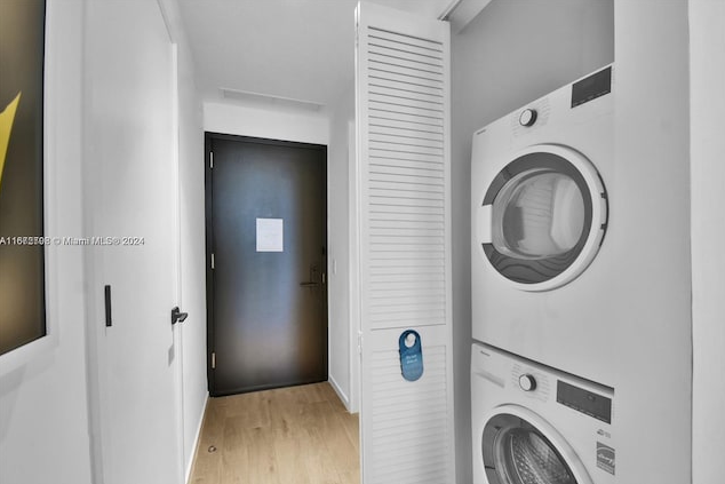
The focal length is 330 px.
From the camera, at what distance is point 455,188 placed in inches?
61.1

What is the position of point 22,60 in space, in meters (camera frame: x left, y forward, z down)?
(0.47, 0.46, -0.25)

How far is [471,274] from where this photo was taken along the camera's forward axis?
4.60ft

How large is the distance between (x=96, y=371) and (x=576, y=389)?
1165mm

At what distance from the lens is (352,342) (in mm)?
2479

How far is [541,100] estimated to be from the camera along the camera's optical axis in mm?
1043

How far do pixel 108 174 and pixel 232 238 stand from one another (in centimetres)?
210

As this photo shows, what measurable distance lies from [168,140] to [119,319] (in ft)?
2.81

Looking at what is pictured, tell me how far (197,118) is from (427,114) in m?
1.74

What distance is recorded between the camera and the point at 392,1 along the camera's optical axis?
1591 mm

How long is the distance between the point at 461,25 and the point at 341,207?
60.0 inches

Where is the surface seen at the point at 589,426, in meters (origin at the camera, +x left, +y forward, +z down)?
(-0.60, 0.87, 0.49)

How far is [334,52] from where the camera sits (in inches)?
79.2

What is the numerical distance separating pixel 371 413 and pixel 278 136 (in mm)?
2426

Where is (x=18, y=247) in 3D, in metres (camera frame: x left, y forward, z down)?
(0.47, 0.45, 0.01)

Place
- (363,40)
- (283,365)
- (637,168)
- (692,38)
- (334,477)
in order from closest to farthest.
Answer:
(692,38) < (637,168) < (363,40) < (334,477) < (283,365)

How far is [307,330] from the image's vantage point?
302 centimetres

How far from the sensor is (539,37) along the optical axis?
126 centimetres

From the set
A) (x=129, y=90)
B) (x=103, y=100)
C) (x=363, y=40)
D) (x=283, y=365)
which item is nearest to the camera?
(x=103, y=100)

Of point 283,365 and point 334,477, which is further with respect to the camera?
point 283,365

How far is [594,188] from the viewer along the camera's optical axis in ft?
2.84

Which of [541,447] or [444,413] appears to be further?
[444,413]

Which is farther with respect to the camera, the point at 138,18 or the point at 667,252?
the point at 138,18
